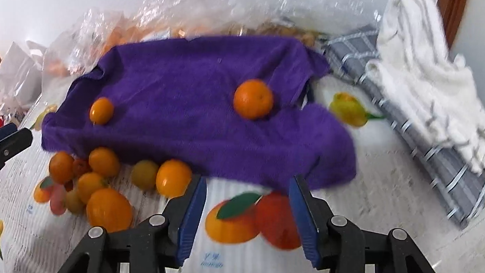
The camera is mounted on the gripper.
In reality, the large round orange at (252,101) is 4 cm wide.
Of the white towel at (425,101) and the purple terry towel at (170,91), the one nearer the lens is the white towel.
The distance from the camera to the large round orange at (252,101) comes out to 21 cm.
